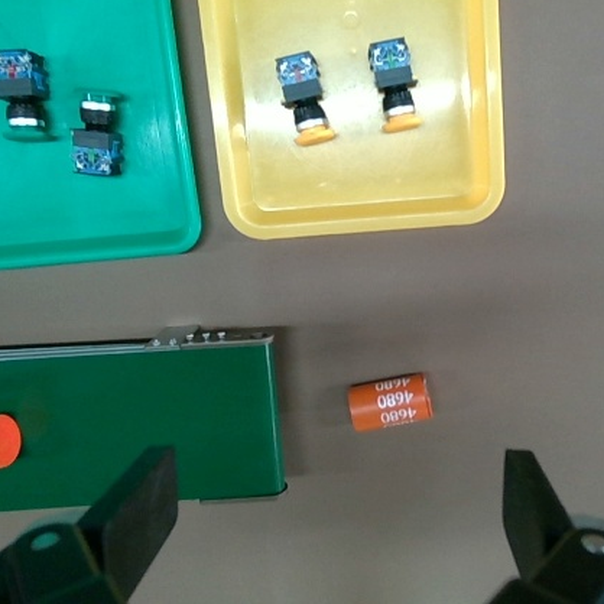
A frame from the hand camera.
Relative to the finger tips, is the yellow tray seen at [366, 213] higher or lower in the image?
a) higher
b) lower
a
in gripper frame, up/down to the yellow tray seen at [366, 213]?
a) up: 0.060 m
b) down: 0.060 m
a
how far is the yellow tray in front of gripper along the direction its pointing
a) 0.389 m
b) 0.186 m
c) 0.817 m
a
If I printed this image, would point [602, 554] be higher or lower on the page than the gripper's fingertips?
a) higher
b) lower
b
